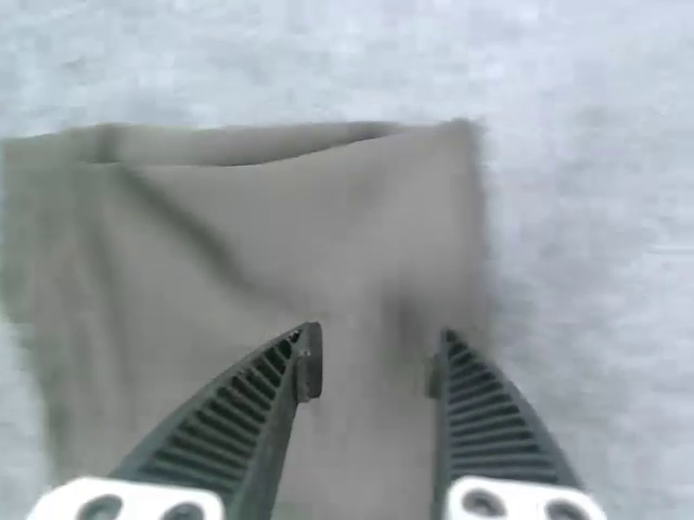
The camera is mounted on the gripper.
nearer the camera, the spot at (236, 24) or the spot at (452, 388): The spot at (452, 388).
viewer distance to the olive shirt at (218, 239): 0.193 meters.
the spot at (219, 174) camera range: 0.191 meters.
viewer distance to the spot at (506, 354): 0.216 meters.
